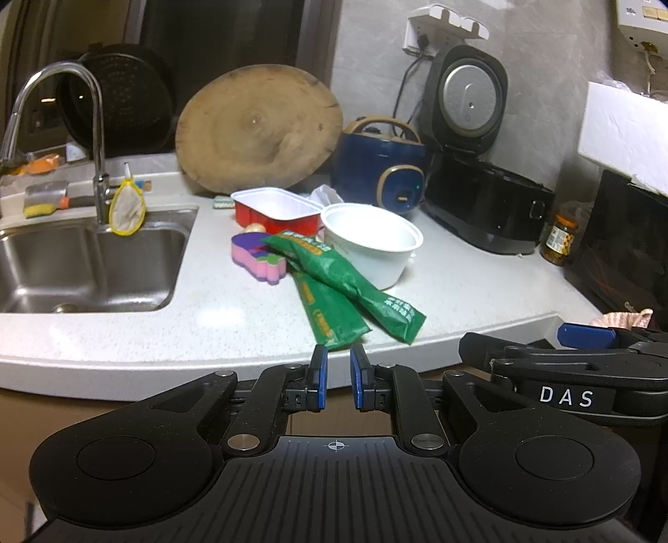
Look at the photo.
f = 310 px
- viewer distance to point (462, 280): 493 mm
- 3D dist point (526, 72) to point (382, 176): 647 mm
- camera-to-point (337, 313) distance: 340 mm
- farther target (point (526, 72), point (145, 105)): point (526, 72)
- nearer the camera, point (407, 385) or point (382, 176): point (407, 385)
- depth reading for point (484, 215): 587 mm
